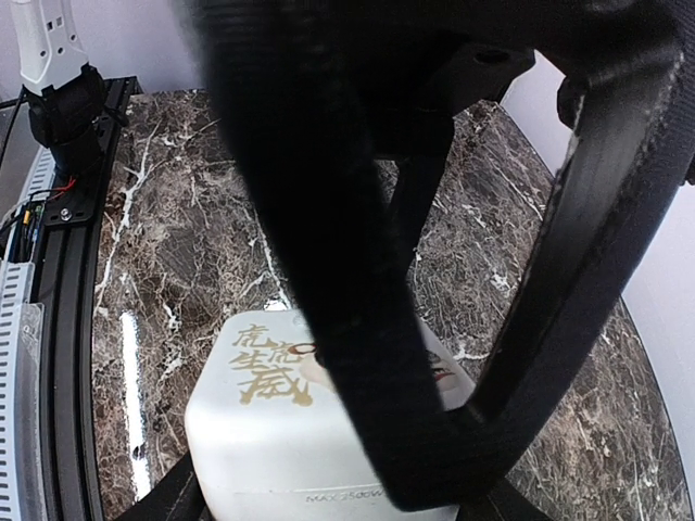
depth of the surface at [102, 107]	0.333 metres
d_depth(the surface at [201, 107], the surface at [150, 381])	0.202 metres
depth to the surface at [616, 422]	0.355 metres
